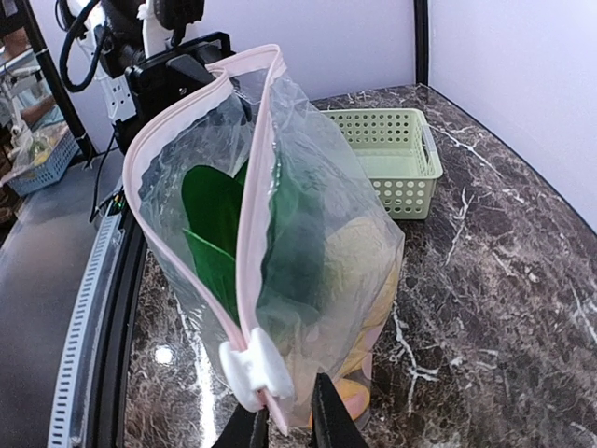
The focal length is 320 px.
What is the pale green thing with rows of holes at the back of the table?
a plastic basket
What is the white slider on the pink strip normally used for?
It is used to open and close the zip seal.
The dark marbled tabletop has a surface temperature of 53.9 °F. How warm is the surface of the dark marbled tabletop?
The tabletop's surface temperature is 53.9 °F.
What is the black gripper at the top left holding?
the edge of a clear plastic bag
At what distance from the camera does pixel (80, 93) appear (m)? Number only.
0.704
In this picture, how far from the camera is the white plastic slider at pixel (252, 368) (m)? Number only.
0.072
